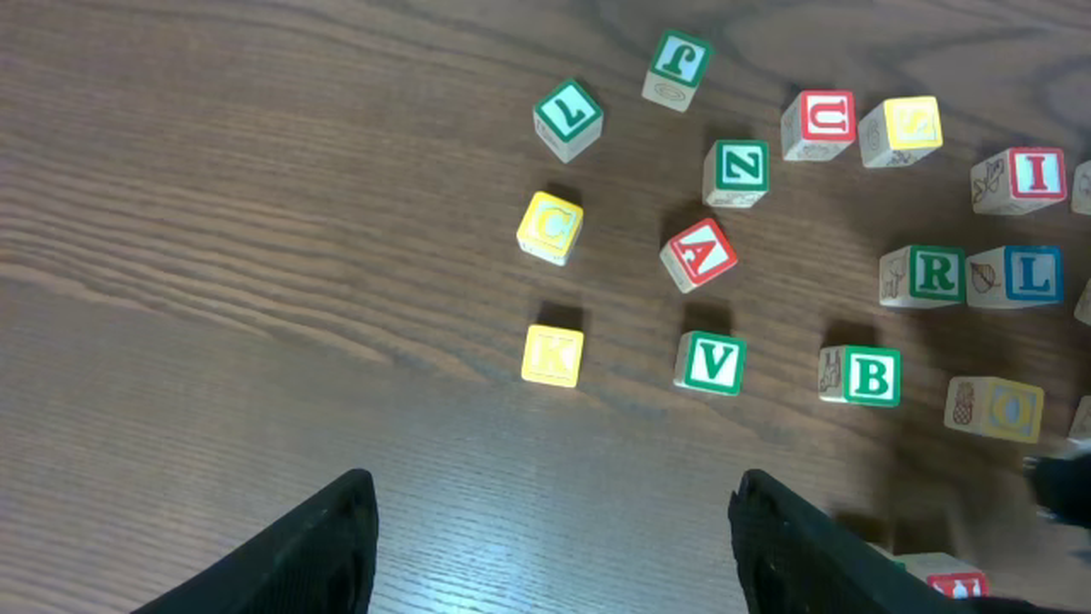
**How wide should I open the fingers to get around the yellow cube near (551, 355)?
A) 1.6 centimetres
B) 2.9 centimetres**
B

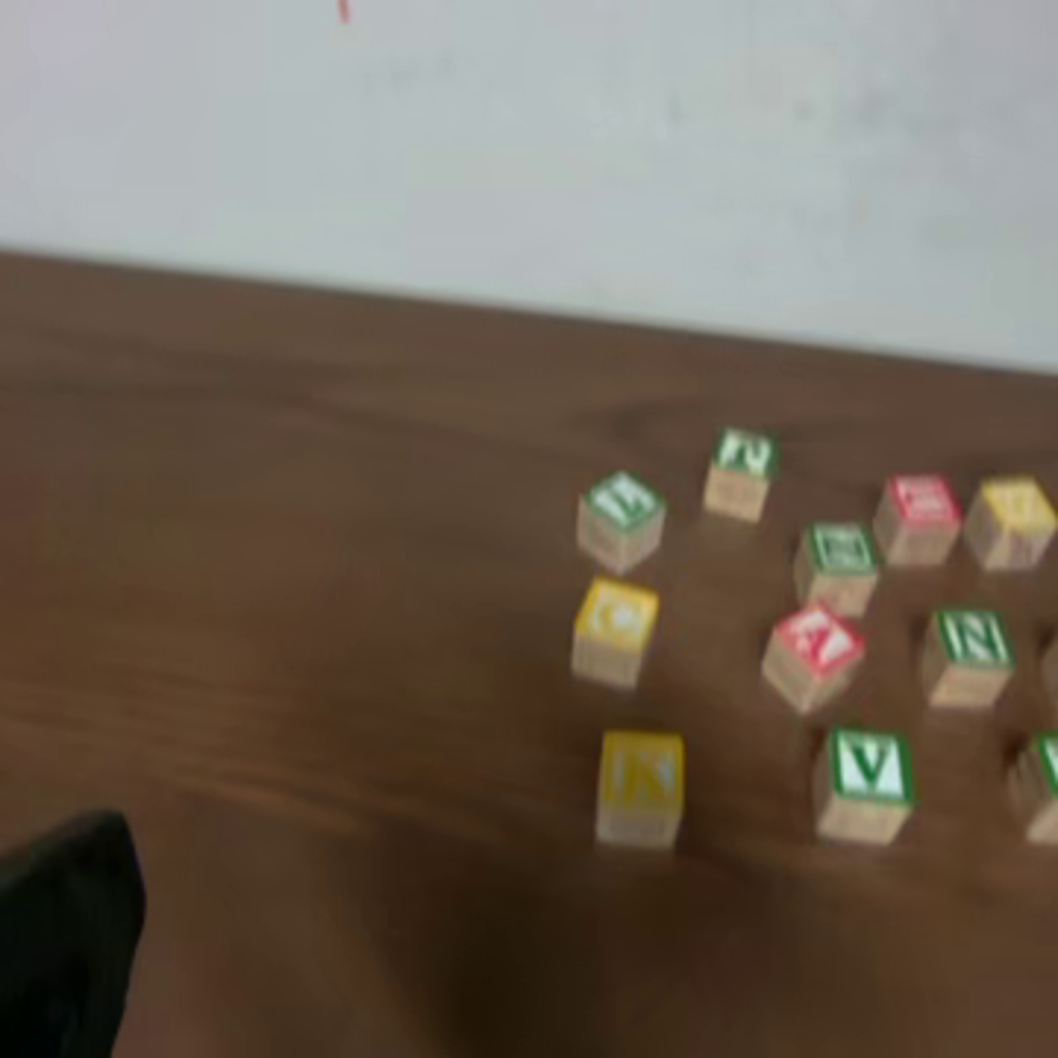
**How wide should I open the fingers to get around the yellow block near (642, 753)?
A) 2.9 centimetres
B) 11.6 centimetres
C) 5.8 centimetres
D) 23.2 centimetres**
A

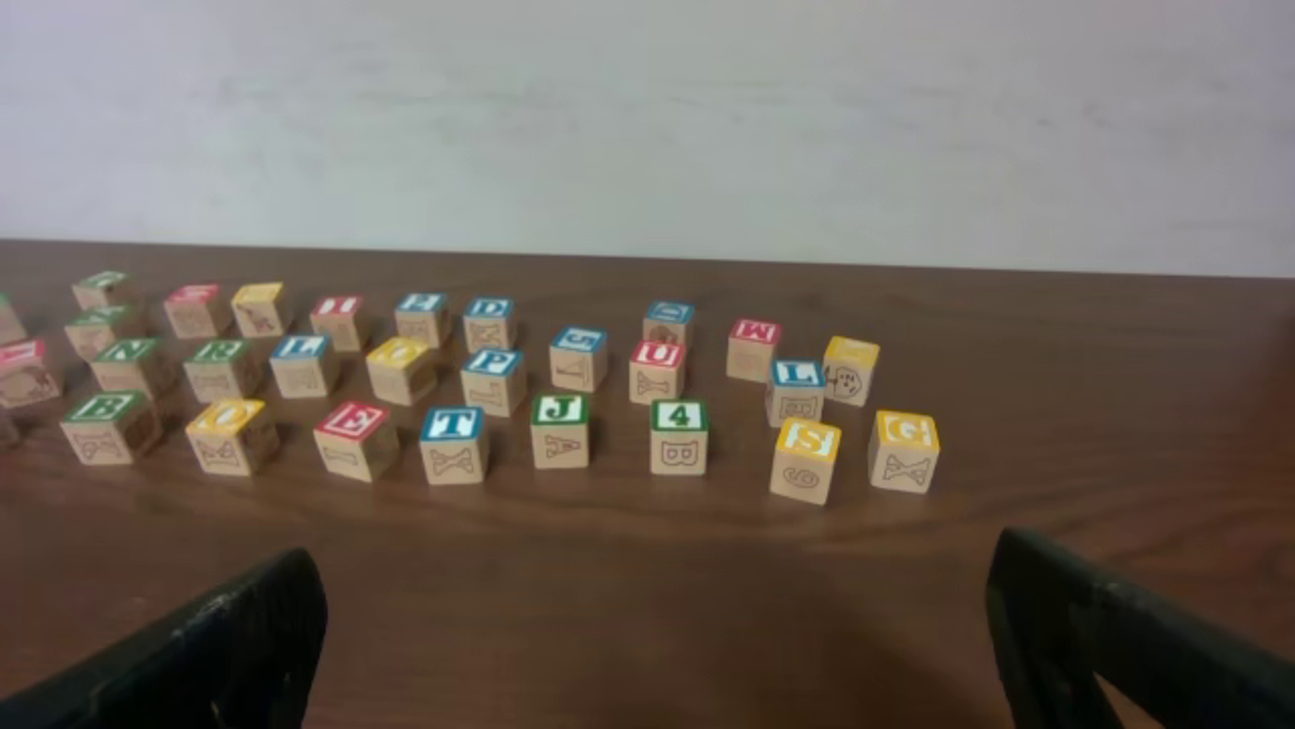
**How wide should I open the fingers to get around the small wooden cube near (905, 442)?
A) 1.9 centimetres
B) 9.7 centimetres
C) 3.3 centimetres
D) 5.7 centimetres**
C

